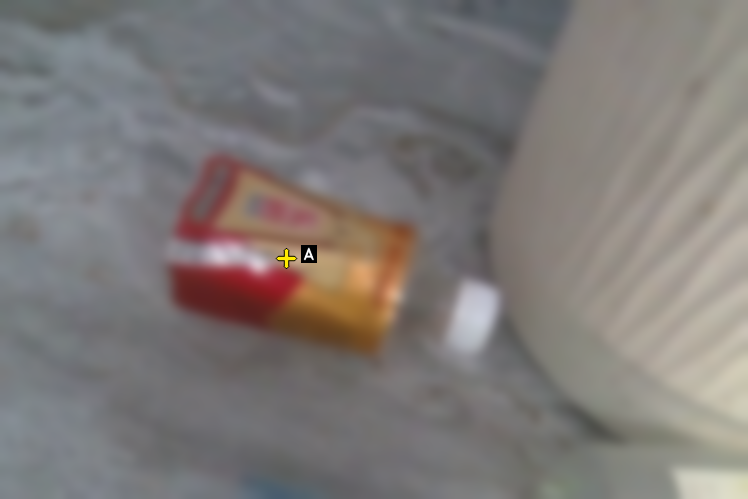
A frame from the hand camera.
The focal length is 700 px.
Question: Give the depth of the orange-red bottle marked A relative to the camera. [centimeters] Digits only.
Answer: 26.5

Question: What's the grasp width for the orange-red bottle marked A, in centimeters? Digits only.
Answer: 5.5

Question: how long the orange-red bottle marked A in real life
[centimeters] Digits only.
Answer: 13.0

